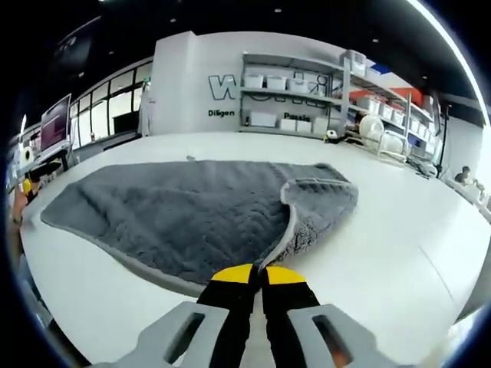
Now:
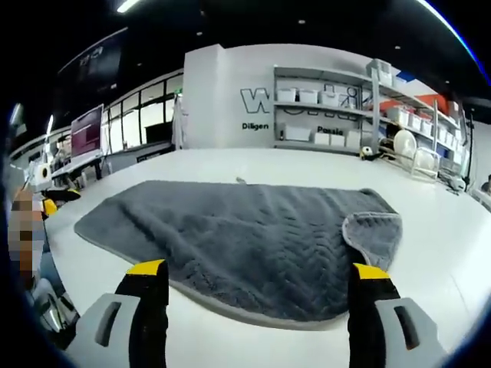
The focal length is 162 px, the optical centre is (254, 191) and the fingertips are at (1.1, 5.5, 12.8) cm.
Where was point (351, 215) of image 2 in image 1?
[293, 180]
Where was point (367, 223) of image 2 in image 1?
[312, 189]
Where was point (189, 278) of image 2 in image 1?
[119, 241]
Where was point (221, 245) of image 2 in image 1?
[154, 212]
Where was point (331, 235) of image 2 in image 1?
[269, 202]
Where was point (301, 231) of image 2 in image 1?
[237, 199]
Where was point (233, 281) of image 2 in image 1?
[156, 244]
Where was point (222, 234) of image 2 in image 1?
[157, 202]
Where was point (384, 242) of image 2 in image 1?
[332, 208]
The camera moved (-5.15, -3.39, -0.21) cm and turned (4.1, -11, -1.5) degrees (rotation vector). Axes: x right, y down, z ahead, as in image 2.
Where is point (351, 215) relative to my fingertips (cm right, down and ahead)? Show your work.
In image 1: (293, 180)
Lens distortion: too large to triangulate
Depth: about 22.6 cm
Right of the camera: about 15.7 cm
Down from the camera: about 4.0 cm
Offset = (right, down, depth) - fingertips = (15.7, 4.0, 22.6) - (1.1, 5.5, 12.8) = (14.6, -1.5, 9.8) cm
Between the fingers? no
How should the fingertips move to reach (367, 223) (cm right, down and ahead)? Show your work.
In image 1: (312, 189)
Lens distortion: too large to triangulate
Depth: about 21.6 cm
Right of the camera: about 18.6 cm
Down from the camera: about 5.3 cm
Offset = (right, down, depth) - fingertips = (18.6, 5.3, 21.6) - (1.1, 5.5, 12.8) = (17.5, -0.2, 8.8) cm
Between the fingers? no
